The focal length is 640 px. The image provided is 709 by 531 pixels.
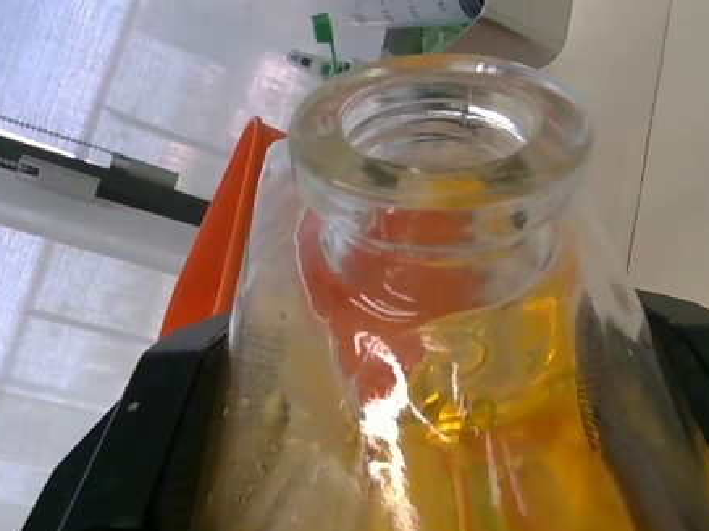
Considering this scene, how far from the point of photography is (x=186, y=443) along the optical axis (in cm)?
6.7

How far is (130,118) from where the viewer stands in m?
0.692

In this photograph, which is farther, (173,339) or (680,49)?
(680,49)

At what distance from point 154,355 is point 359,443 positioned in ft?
0.087

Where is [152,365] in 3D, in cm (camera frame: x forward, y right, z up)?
(7.5, -2.4, -1.2)

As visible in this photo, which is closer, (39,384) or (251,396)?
(251,396)

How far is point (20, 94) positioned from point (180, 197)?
0.199 metres

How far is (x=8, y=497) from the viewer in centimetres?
62.0

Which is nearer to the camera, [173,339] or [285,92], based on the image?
[173,339]

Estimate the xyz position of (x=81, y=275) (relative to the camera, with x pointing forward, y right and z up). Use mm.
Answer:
(659, -282, -10)

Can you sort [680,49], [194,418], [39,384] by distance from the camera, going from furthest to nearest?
[39,384], [680,49], [194,418]

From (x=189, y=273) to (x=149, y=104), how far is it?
0.344m

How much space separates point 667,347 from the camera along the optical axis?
76 millimetres

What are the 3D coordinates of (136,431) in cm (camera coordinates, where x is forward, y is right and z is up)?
(6.6, -2.2, -1.7)

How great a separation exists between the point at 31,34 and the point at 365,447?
0.738 m

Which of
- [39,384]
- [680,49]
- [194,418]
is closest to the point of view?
[194,418]

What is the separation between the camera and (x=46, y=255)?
65.0cm

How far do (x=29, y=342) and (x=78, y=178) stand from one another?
0.565ft

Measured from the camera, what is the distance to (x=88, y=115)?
67.9 centimetres

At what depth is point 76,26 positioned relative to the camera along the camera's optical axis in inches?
26.92

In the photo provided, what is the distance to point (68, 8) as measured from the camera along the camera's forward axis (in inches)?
26.85

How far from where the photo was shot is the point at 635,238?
26.5 cm

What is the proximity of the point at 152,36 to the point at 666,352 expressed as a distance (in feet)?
2.418
